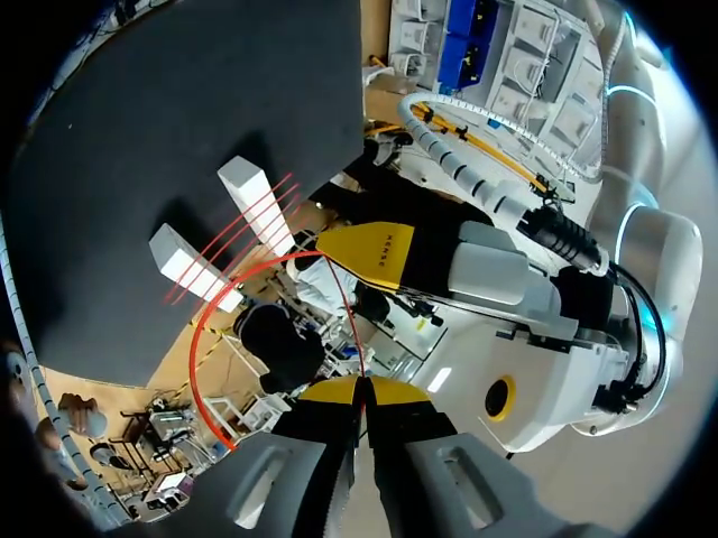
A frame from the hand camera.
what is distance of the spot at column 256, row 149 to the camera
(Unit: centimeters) about 45.5 centimeters
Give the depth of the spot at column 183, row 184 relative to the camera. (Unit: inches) about 13.8 inches
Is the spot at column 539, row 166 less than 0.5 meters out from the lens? no
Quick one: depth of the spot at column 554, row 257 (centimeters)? about 214.9 centimeters
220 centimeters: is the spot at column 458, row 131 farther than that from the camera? no
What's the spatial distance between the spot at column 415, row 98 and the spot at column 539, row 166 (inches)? about 69.5 inches
